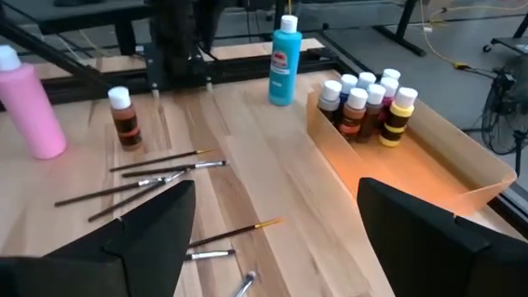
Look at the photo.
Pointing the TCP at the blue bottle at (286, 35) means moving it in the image up.
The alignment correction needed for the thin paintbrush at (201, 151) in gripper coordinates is 94 mm left and 134 mm down.
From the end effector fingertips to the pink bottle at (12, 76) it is 413 mm.
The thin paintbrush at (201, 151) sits 382 mm from the gripper's fingertips.
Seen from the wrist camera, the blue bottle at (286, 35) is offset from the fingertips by 44 mm right.
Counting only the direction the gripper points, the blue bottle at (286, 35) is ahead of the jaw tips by 445 mm.
